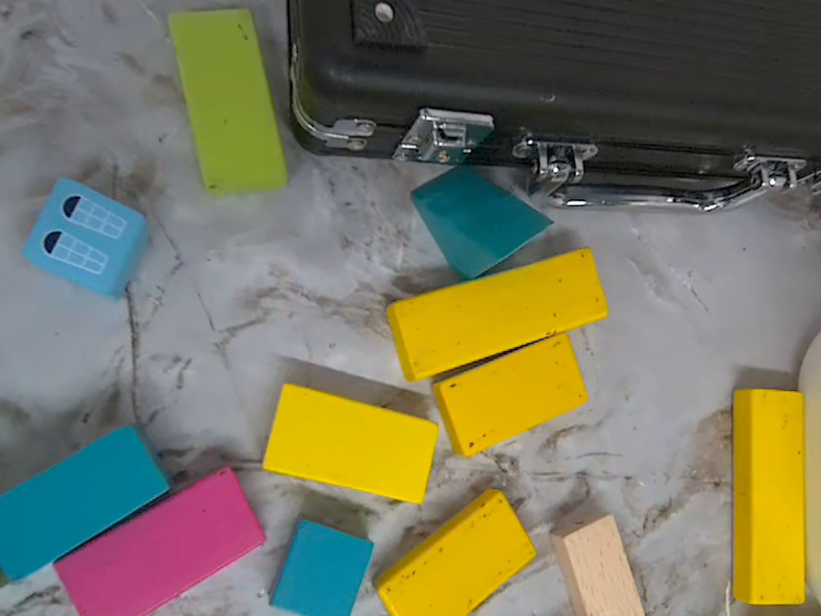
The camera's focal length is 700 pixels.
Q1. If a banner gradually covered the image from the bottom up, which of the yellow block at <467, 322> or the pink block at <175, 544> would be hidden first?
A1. The pink block

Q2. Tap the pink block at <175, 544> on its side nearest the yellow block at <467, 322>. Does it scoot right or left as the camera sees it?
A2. Left

